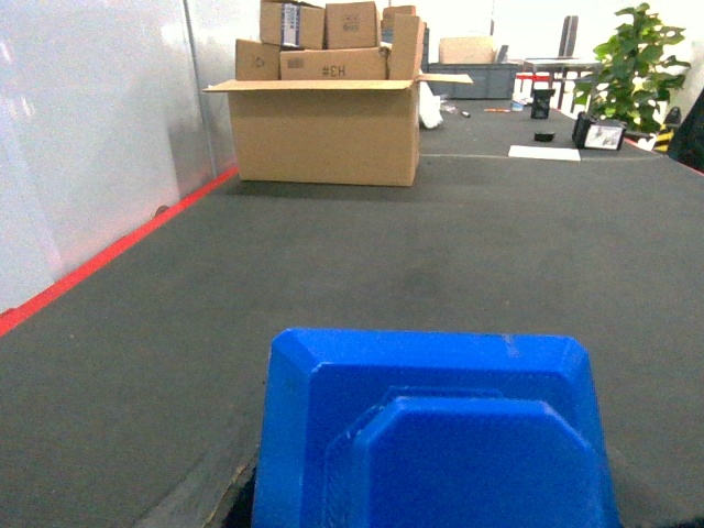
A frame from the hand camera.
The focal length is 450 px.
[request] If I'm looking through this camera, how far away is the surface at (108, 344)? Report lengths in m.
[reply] 0.556 m or so.
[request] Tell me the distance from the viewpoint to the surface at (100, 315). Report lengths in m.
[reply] Estimated at 0.617 m.
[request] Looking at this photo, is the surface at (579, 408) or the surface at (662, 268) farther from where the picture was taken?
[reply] The surface at (662, 268), it's more distant.
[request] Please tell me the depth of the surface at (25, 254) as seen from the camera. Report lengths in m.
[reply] The camera is 0.671 m from the surface at (25, 254).
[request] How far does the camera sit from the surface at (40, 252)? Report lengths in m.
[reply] About 0.695 m.
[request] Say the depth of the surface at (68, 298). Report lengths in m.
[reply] The depth is 0.658 m.
